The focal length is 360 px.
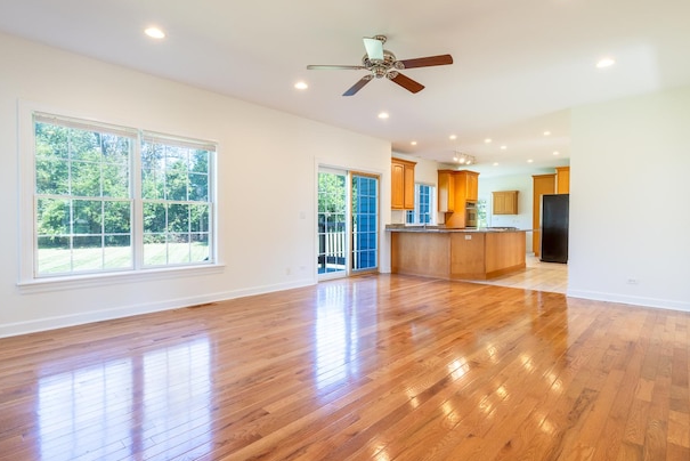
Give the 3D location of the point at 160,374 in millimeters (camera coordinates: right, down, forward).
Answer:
(-1320, 1033, 2603)

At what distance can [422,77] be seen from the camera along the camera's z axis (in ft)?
13.8

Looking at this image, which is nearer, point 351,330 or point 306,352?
point 306,352

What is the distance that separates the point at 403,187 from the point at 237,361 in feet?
20.9

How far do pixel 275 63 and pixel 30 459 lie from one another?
372cm

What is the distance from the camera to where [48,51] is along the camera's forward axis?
3695 mm

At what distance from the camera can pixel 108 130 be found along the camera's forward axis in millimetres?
4097

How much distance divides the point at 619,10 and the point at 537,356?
9.35ft

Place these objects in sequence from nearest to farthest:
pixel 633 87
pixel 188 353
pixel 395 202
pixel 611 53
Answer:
pixel 188 353, pixel 611 53, pixel 633 87, pixel 395 202

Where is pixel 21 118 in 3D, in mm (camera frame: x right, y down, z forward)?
(-3109, -1078, 3551)

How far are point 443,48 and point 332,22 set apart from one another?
1.16m

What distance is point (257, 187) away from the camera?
5482 mm

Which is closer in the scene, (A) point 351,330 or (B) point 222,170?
(A) point 351,330

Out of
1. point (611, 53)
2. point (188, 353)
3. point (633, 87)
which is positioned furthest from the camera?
point (633, 87)

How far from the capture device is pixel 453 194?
10.3m

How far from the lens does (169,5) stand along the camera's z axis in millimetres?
2934

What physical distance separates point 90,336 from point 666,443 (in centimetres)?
439

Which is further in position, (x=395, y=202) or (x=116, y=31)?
(x=395, y=202)

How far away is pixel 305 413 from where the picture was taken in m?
2.06

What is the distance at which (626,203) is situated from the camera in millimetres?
4835

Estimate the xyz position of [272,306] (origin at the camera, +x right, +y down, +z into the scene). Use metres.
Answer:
(-0.94, 0.98, 4.68)

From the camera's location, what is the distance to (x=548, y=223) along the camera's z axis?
9277 millimetres

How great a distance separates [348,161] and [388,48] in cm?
336
